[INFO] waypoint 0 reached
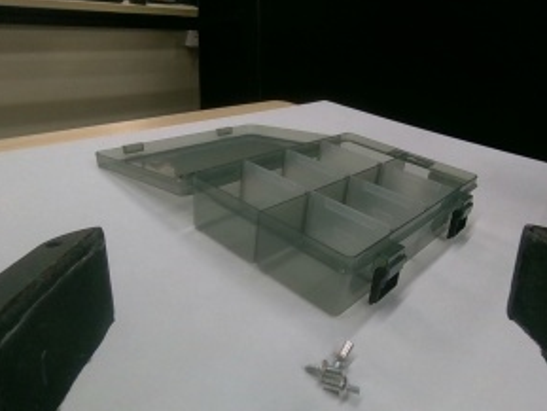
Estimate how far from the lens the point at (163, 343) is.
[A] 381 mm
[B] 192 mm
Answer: [B] 192 mm
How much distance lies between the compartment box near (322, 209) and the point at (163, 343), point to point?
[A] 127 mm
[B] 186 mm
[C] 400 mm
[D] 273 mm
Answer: [A] 127 mm
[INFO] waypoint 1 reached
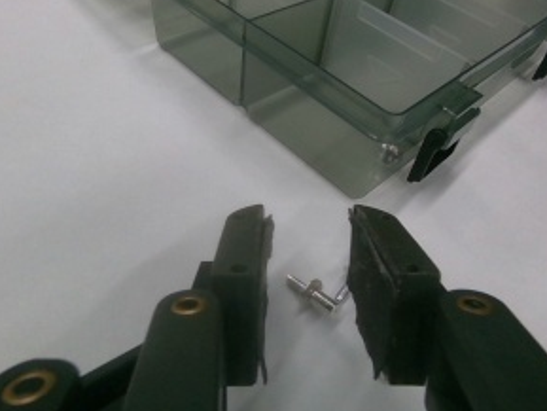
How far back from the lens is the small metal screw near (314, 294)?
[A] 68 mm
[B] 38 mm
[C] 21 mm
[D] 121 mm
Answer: [D] 121 mm
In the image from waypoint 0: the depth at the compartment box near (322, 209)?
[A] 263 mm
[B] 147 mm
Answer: [A] 263 mm
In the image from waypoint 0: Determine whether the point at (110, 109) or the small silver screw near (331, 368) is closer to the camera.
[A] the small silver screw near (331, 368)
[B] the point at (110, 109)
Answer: [A] the small silver screw near (331, 368)
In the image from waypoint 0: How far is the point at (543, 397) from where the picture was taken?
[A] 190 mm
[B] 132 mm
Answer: [A] 190 mm
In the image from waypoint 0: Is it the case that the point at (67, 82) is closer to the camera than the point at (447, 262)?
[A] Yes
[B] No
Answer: [B] No
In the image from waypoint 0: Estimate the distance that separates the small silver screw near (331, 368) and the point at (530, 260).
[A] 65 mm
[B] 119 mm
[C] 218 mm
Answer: [B] 119 mm
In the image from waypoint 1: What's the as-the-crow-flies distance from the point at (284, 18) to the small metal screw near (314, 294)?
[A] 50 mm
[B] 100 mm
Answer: [B] 100 mm
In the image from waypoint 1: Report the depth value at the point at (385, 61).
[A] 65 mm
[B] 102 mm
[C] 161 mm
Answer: [C] 161 mm
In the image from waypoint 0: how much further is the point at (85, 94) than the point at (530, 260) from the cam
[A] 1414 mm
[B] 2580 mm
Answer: [A] 1414 mm
